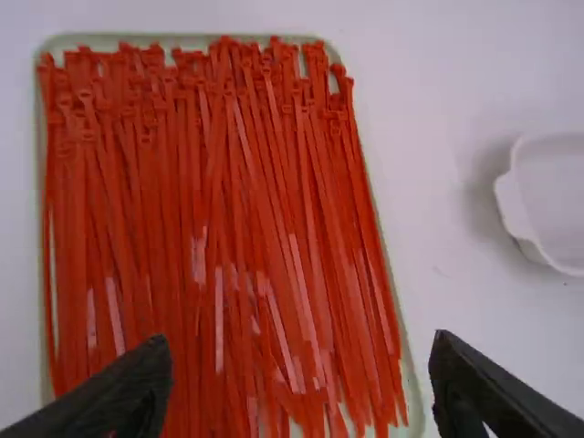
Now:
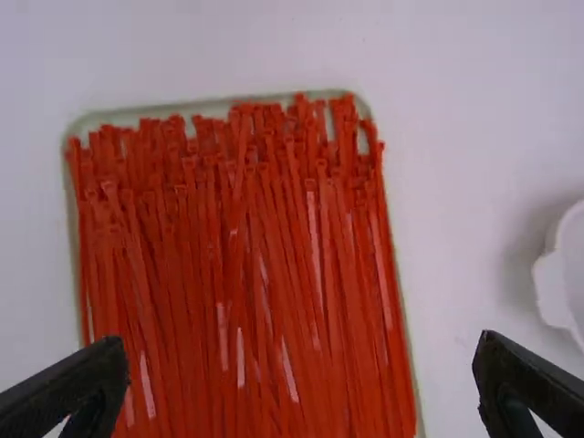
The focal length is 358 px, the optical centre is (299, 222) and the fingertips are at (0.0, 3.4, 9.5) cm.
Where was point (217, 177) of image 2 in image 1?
[197, 98]
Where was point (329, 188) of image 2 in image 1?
[305, 115]
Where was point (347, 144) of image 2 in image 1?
[319, 81]
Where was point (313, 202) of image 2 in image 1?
[290, 124]
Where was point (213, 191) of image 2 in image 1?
[194, 108]
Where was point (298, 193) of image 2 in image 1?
[276, 115]
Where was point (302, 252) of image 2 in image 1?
[280, 168]
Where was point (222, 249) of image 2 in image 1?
[201, 161]
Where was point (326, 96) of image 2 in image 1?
[298, 41]
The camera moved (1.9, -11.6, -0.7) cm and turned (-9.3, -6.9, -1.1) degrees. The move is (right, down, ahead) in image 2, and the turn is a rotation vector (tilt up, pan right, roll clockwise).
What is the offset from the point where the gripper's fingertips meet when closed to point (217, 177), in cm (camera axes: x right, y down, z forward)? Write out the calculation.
In image 1: (197, 98)
Lens distortion: small
With the camera's turn undone = (197, 98) rotated by (9.3, 6.9, 1.1) degrees = (240, 31)
Disparity in y = 31 - 177 = -146 px
Pixels from centre = 31 - 222 = -191 px
Depth = (focal length * move down - pixels from centre * move ahead) / disparity = (358 * (-11.6) - (-191) * (-0.7)) / (-146) = (-4152.8 - 133.7) / (-146) = -4286.5 / (-146) = 29.4 cm
Right of the camera = (x - centre x) * depth / focal length = (217 - 299) * 29.4 / 358 = -6.7 cm
Down from the camera = (y - centre y) * depth / focal length = (177 - 222) * 29.4 / 358 = -3.7 cm
Offset = (right, down, depth) - fingertips = (-6.7, -3.7, 29.4) - (0.0, 3.4, 9.5) = (-6.7, -7.1, 19.9) cm
If I closed now, would that point be between the fingertips? no
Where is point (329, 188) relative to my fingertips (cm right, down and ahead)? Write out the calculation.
In image 1: (305, 115)
Lens distortion: small
With the camera's turn undone = (305, 115) rotated by (9.3, 6.9, 1.1) degrees = (353, 47)
Disparity in y = 47 - 188 = -141 px
Pixels from centre = 47 - 222 = -175 px
Depth = (focal length * move down - pixels from centre * move ahead) / disparity = (358 * (-11.6) - (-175) * (-0.7)) / (-141) = (-4152.8 - 122.5) / (-141) = -4275.3 / (-141) = 30.3 cm
Right of the camera = (x - centre x) * depth / focal length = (329 - 299) * 30.3 / 358 = 2.5 cm
Down from the camera = (y - centre y) * depth / focal length = (188 - 222) * 30.3 / 358 = -2.9 cm
Offset = (right, down, depth) - fingertips = (2.5, -2.9, 30.3) - (0.0, 3.4, 9.5) = (2.5, -6.3, 20.8) cm
If I closed now, would that point be between the fingertips? no
